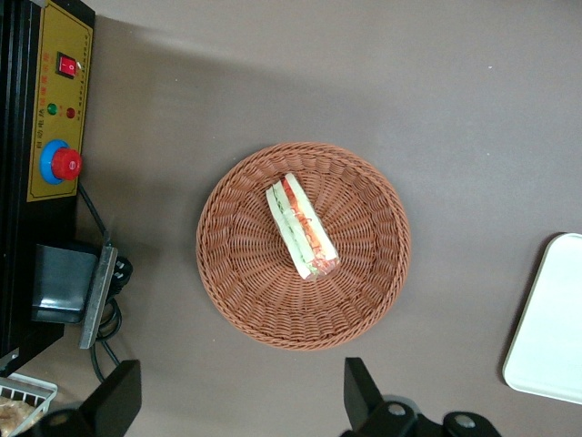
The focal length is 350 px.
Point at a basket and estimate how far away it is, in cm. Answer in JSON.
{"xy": [255, 291], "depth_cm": 53.8}
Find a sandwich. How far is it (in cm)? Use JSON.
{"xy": [300, 228], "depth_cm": 43.6}
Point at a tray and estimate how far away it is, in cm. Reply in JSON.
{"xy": [550, 328], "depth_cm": 55.0}
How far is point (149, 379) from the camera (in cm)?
58.1
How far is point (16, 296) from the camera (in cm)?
43.5
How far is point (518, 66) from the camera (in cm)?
49.3
